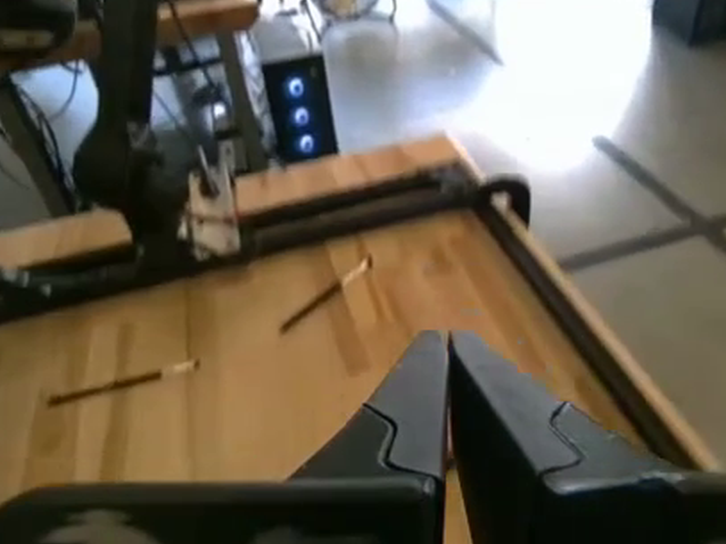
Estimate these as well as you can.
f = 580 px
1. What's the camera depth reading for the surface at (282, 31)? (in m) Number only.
2.36
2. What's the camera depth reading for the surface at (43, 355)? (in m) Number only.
0.61
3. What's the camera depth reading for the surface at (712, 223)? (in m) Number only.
1.91
